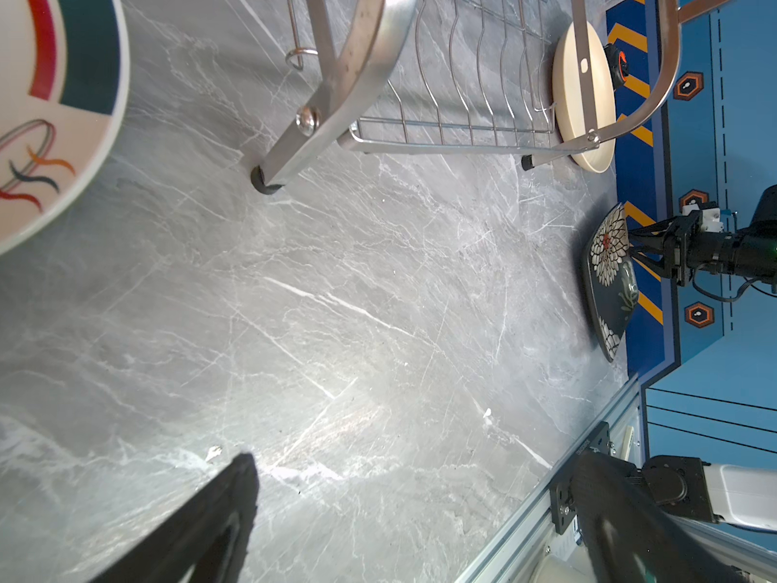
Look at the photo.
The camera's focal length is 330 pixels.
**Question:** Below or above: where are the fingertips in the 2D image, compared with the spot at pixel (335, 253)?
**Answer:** below

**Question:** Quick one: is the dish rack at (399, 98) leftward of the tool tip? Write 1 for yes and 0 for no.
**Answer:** 1

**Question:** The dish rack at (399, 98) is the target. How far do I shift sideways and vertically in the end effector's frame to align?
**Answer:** left by 1.2 cm; up by 9.6 cm

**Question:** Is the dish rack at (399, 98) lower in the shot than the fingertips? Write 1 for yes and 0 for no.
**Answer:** 0

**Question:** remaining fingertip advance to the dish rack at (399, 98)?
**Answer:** 23.8 cm

